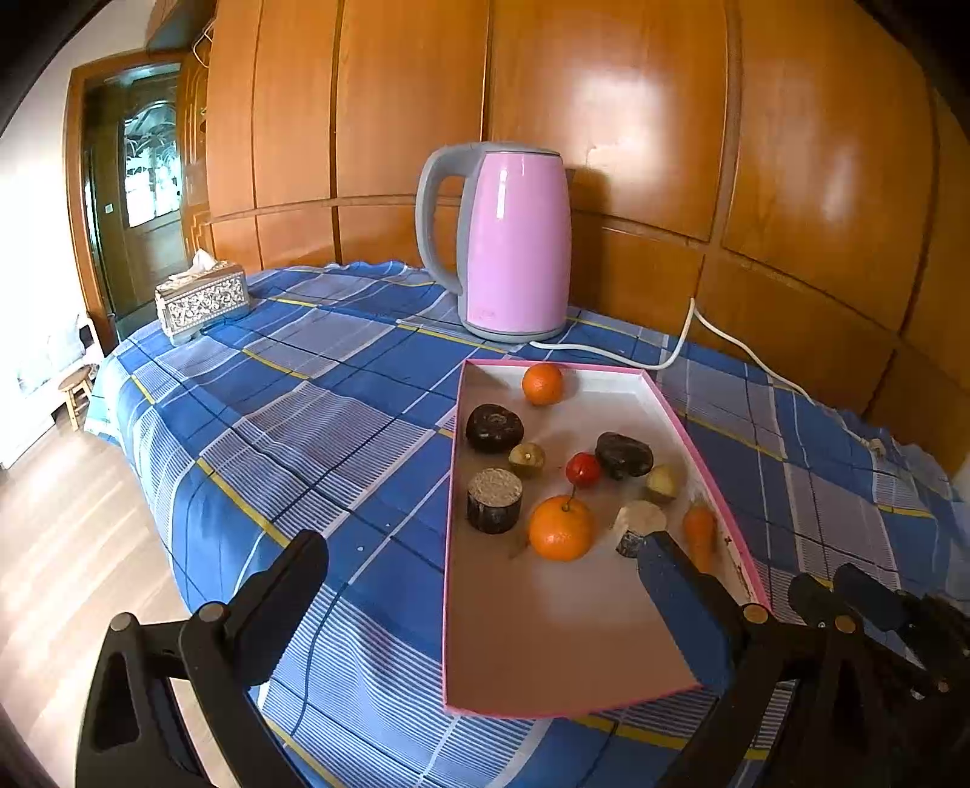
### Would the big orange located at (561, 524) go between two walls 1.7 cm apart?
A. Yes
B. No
B

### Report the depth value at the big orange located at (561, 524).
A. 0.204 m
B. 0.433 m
A

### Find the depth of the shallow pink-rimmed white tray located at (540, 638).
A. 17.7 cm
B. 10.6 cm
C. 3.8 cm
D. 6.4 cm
A

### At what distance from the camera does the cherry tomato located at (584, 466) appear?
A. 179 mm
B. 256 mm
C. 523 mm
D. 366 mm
B

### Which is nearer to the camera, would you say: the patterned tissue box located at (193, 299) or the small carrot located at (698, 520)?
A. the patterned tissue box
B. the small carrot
B

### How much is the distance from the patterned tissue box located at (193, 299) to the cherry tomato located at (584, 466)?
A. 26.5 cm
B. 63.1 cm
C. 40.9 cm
B

